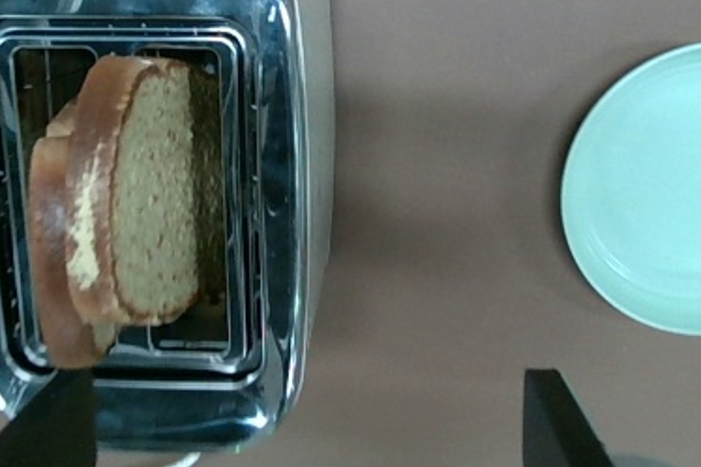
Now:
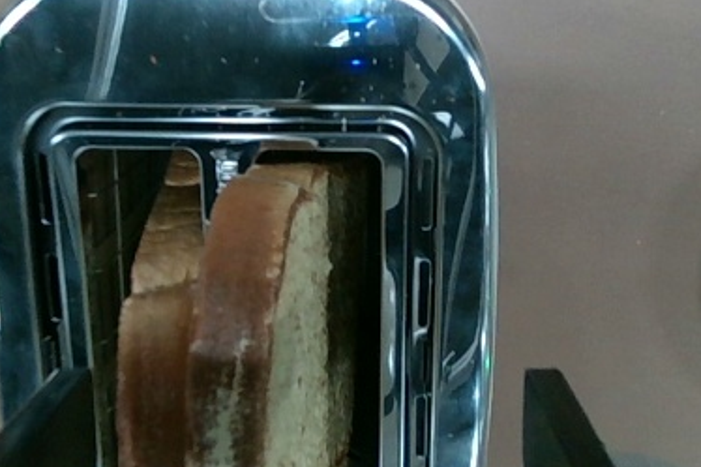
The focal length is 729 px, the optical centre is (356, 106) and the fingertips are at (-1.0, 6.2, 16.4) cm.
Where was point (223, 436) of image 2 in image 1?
[85, 202]
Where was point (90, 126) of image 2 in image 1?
[23, 33]
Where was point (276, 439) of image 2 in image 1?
[127, 217]
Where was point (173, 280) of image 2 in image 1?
[73, 132]
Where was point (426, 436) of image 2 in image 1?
[259, 257]
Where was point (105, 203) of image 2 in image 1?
[41, 97]
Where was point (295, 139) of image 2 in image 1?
[162, 42]
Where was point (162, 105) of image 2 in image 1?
[70, 17]
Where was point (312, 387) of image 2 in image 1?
[173, 214]
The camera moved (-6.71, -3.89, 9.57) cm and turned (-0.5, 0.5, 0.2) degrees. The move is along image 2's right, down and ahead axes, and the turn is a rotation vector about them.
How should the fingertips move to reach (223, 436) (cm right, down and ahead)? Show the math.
In image 1: (85, 202)
Lens distortion: small
With the camera's turn undone = (85, 202) rotated by (0.5, -0.5, -0.2) degrees = (78, 197)
Shift in y = 197 - 436 = -239 px
Pixels from centre = 197 - 106 = 91 px
Depth = (focal length · move down - pixels from centre · move ahead) / shift = (729 · (-3.89) - 91 · 9.57) / (-239) = (-2835.81 - 870.87) / (-239) = -3706.68 / (-239) = 15.5 cm
Right of the camera = (x - centre x) · depth / focal length = (223 - 356) · 15.5 / 729 = -2.8 cm
Down from the camera = (y - centre y) · depth / focal length = (436 - 106) · 15.5 / 729 = 7.0 cm
From the fingertips = (right, down, depth) - fingertips = (-2.8, 7.0, 15.5) - (-1.0, 6.2, 16.4) = (-1.8, 0.8, -0.9) cm
Would closing now pinch that exact spot? yes
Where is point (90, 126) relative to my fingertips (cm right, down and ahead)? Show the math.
In image 1: (23, 33)
Lens distortion: small
With the camera's turn undone = (23, 33) rotated by (0.5, -0.5, -0.2) degrees = (15, 27)
Shift in y = 27 - 126 = -99 px
Pixels from centre = 27 - 106 = -79 px
Depth = (focal length · move down - pixels from centre · move ahead) / shift = (729 · (-3.89) - (-79) · 9.57) / (-99) = (-2835.81 - (-756.03)) / (-99) = -2079.78 / (-99) = 21.0 cm
Right of the camera = (x - centre x) · depth / focal length = (90 - 356) · 21.0 / 729 = -7.7 cm
Down from the camera = (y - centre y) · depth / focal length = (126 - 106) · 21.0 / 729 = 0.6 cm
From the fingertips = (right, down, depth) - fingertips = (-7.7, 0.6, 21.0) - (-1.0, 6.2, 16.4) = (-6.7, -5.6, 4.6) cm
Would closing now pinch that exact spot? no
